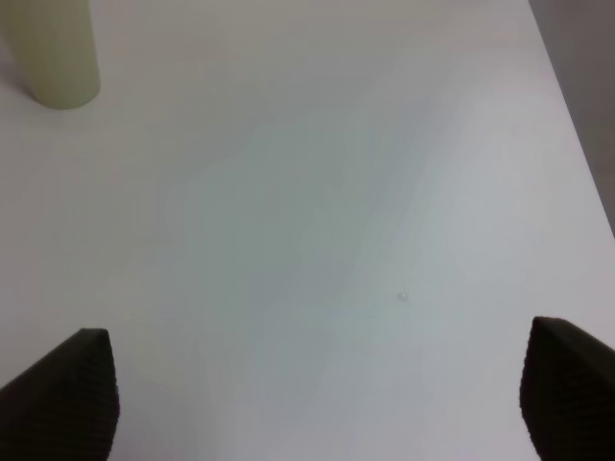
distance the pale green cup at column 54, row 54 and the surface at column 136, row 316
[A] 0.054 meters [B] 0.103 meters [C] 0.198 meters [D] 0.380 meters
C

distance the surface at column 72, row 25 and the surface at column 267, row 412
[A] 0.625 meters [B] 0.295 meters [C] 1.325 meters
B

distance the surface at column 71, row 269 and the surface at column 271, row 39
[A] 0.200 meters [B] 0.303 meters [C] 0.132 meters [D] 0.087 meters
B

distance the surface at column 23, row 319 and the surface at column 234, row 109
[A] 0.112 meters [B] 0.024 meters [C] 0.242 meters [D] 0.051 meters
C

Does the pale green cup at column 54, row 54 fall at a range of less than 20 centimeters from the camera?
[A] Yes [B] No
B

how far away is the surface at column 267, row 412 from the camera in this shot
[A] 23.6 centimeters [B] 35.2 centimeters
B

